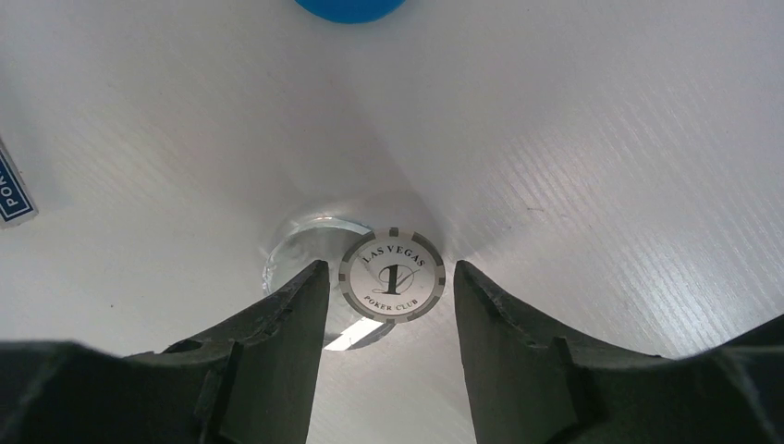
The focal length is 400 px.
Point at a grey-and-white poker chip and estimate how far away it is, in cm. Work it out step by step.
Location: (393, 273)
Edge pixels: (357, 311), (428, 240)
Apparent size = √((428 - 357)² + (311 - 240)²) = 100 px
True size ≈ 3.9 cm
Depth = focal length × true size / apparent size = 400 × 3.9 / 100 = 15.6 cm
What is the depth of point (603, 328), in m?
0.169
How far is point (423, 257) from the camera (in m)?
0.145
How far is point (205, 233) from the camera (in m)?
0.160
